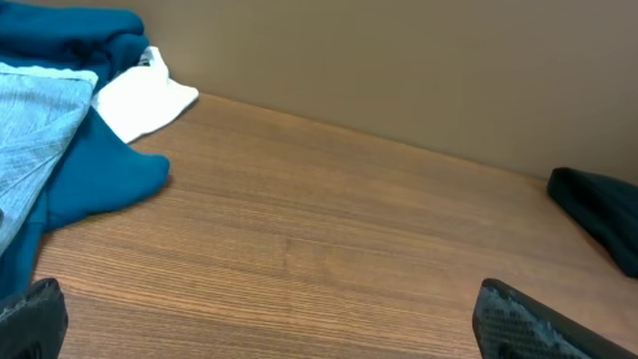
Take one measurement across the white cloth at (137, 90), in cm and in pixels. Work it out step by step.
Physical span ≈ 8.0 cm
Opposite edges: (122, 73), (166, 123)
Span in the image = √((166 − 122)² + (123 − 73)²) = 67 px
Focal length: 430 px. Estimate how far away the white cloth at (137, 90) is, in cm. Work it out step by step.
Depth = focal length × physical span / span in the image = 430 × 8.0 / 67 = 51.3 cm
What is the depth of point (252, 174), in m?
0.468
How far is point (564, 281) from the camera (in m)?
0.473
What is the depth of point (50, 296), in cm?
8.9
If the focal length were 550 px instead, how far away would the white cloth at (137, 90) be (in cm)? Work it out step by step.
Depth = focal length × physical span / span in the image = 550 × 8.0 / 67 = 65.7 cm
